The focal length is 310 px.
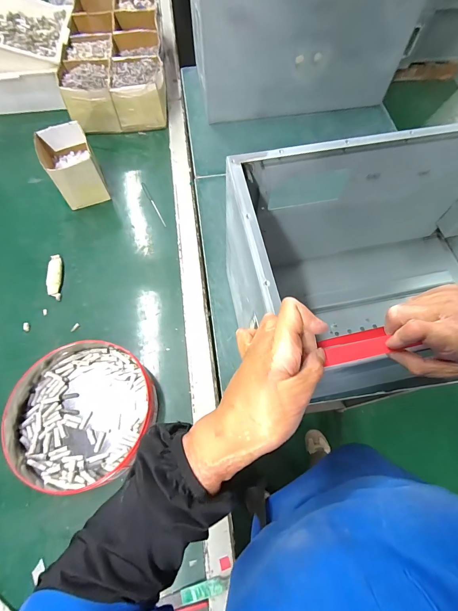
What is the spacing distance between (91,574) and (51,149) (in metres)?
0.855

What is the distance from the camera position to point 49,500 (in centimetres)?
52.2

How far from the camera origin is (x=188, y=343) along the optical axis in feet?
2.104

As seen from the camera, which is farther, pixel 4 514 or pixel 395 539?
pixel 4 514

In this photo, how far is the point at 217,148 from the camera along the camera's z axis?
879mm

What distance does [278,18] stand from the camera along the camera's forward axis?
0.704 metres

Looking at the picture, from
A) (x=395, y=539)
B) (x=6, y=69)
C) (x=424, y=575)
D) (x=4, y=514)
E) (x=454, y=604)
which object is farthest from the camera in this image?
(x=6, y=69)

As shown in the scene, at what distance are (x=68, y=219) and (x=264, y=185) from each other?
0.534 meters

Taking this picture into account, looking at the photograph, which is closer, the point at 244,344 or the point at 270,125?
the point at 244,344

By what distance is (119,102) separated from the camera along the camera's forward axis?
0.815 meters

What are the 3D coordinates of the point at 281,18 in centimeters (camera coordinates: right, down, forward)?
(12.0, -65.3, 70.5)

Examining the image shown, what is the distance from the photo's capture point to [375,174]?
0.494 metres

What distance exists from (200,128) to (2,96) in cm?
56.3

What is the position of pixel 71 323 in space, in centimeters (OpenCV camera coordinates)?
(-33.8, 3.9, 66.5)

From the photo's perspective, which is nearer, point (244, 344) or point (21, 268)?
point (244, 344)

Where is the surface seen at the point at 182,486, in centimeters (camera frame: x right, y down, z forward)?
(-3.4, 13.1, 22.4)

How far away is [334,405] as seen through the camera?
1.148 m

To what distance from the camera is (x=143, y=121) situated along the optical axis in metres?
0.864

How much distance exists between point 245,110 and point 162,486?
976 mm

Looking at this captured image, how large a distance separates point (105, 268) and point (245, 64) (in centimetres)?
62.2

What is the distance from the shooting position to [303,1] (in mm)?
682

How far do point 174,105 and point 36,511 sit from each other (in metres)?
1.027

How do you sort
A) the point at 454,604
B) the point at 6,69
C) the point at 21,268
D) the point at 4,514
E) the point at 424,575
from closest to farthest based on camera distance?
the point at 454,604 → the point at 424,575 → the point at 4,514 → the point at 21,268 → the point at 6,69
